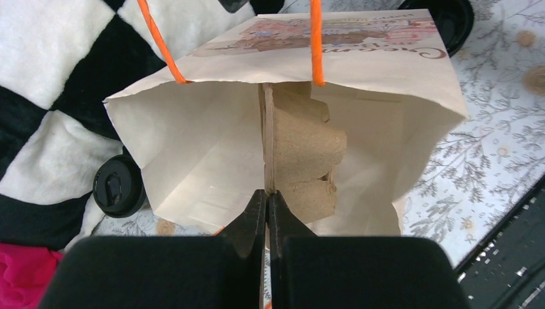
Between point (x=509, y=201) and the bag @ (x=193, y=141), which is further from where the shot was taken? -> point (x=509, y=201)
Under 20 centimeters from the camera, point (x=488, y=273)? (yes/no) -> no
